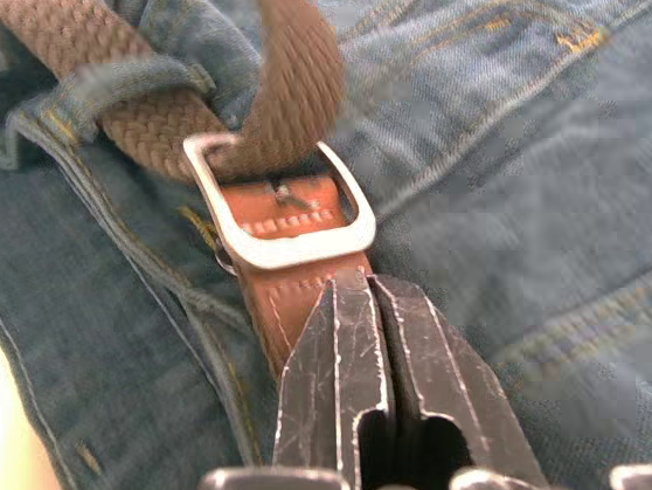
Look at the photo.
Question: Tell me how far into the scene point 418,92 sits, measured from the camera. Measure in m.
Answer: I'd say 0.14 metres.

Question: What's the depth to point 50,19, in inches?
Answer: About 5 inches.

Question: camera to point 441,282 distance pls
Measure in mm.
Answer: The camera is 111 millimetres from point 441,282.

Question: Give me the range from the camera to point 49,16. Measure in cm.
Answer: 13 centimetres from the camera.

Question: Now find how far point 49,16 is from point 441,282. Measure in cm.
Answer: approx 13 centimetres

